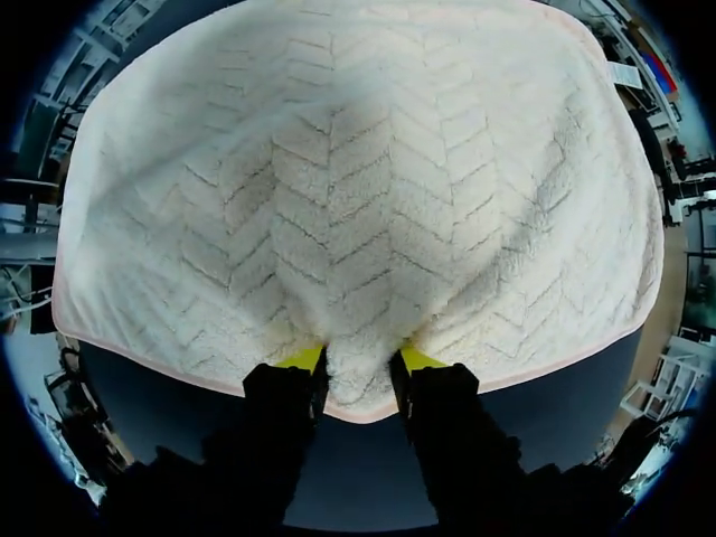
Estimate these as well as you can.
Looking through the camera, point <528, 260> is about 3.9 inches away.
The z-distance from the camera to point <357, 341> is 4.0 inches.
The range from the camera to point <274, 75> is 3.7 inches.
